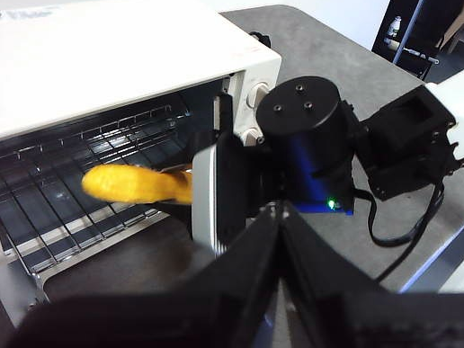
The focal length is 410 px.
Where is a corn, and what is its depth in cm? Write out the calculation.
Pixel: (128, 185)
Edge pixels: (136, 165), (136, 203)
Span in the image = 203 − 165 = 38 px
Physical span ≈ 2.8 cm
Depth = focal length × physical span ÷ span in the image = 410 × 2.8 ÷ 38 = 30.2 cm
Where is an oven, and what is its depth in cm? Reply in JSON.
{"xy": [101, 33], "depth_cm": 46.2}
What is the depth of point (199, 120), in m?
0.576
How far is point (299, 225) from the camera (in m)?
0.110
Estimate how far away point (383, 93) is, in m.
0.931
